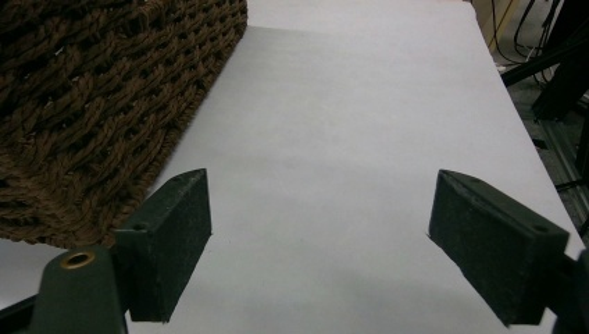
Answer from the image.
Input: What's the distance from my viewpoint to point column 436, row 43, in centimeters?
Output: Around 27.5 cm.
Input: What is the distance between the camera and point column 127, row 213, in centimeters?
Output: Around 14.4 cm.
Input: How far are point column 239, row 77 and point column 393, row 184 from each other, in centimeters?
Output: Around 14.7 cm.
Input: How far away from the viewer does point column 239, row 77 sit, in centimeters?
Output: Around 24.1 cm.
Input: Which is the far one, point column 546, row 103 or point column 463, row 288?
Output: Point column 546, row 103.
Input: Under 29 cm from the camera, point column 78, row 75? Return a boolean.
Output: True
